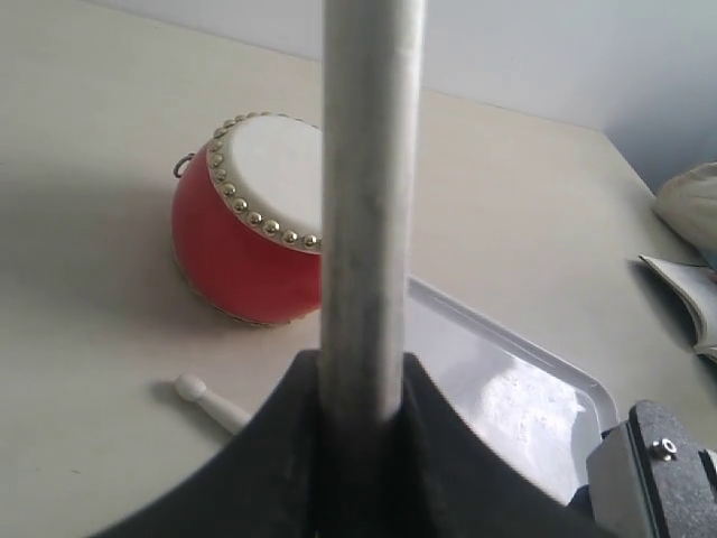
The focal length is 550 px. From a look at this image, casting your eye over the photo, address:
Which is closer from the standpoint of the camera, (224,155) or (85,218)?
(224,155)

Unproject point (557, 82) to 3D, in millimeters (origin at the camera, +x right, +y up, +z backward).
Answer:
(318, 256, -879)

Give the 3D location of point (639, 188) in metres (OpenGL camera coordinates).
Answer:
(0.472, 0.093, -0.930)

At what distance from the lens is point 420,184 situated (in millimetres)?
618

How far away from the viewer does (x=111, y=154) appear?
0.435m

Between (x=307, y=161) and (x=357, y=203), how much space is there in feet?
0.969

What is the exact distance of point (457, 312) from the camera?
50.5 centimetres

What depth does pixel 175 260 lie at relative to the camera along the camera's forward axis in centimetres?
39.8

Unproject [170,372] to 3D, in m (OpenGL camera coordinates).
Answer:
(-0.115, -0.079, -0.342)

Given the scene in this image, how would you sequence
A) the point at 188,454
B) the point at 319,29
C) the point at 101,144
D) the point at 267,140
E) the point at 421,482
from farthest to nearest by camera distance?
1. the point at 319,29
2. the point at 101,144
3. the point at 267,140
4. the point at 188,454
5. the point at 421,482

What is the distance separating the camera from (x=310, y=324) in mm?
419

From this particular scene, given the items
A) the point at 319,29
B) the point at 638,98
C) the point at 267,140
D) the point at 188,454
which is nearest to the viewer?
the point at 188,454

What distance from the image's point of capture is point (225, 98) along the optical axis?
553 mm

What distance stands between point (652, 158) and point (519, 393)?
89.1cm

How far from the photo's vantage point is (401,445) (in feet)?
0.290

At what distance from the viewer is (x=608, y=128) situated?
40.31 inches

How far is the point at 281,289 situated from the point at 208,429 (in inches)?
3.67

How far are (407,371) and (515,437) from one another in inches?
15.03

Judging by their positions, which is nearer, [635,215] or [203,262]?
[203,262]

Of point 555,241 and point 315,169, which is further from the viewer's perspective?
point 555,241

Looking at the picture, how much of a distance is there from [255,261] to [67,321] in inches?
4.63

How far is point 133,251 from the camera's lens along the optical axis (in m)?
0.386

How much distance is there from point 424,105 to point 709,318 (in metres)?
0.439
